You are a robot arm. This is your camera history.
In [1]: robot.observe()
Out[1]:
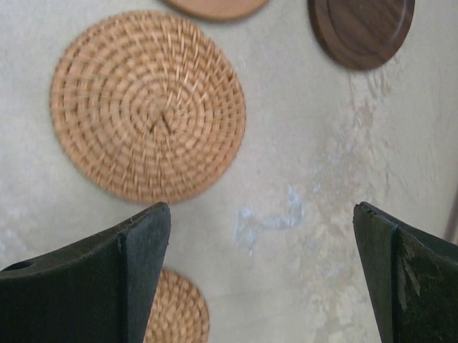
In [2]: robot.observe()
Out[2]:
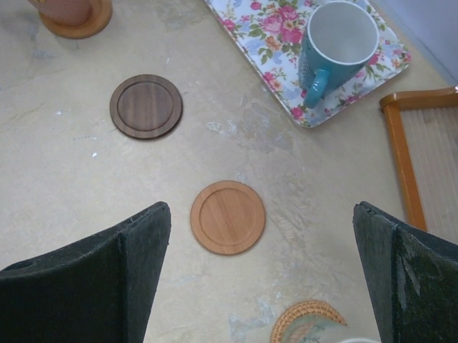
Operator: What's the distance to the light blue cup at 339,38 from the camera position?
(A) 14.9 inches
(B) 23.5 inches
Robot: A
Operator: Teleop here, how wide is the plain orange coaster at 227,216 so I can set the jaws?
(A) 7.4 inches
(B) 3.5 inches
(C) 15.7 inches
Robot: B
